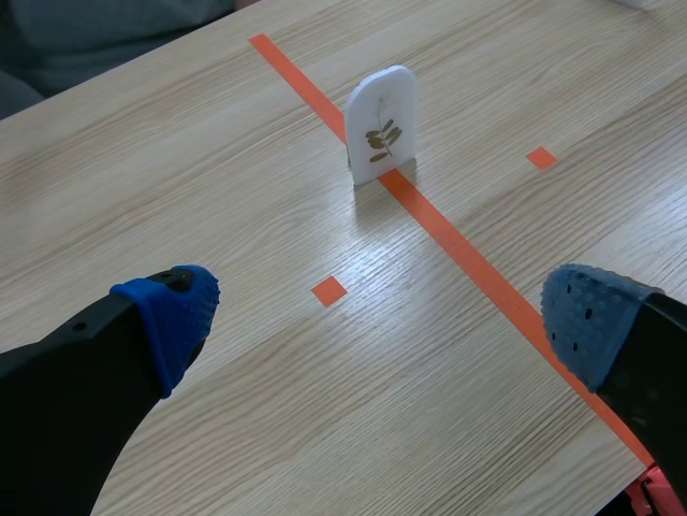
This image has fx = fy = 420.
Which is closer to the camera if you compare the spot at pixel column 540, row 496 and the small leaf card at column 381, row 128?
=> The spot at pixel column 540, row 496 is the nearer one.
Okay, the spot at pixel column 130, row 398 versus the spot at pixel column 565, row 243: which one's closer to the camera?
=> It's the spot at pixel column 130, row 398.
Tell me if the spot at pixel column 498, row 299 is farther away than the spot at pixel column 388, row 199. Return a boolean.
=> False
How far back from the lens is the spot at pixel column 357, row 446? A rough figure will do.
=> Approximately 27 cm.
